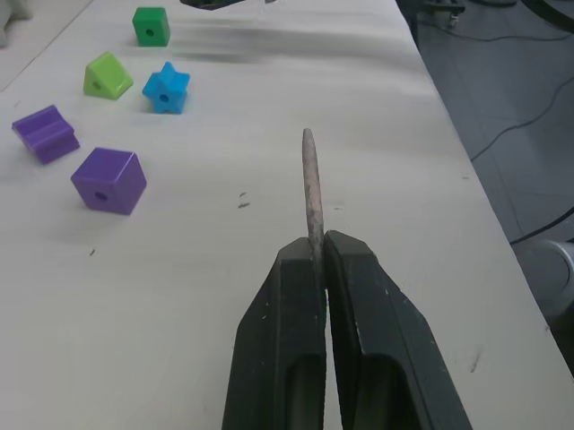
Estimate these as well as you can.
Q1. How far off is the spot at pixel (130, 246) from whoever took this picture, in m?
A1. roughly 0.212 m

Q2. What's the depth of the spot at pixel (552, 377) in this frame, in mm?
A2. roughly 166 mm

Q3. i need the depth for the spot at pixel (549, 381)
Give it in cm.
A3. roughly 16.5 cm

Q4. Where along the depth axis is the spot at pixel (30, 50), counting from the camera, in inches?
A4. roughly 14.9 in

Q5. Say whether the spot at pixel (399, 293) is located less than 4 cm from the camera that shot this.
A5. no

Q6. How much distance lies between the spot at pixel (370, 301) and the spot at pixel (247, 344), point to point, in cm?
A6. roughly 2.4 cm

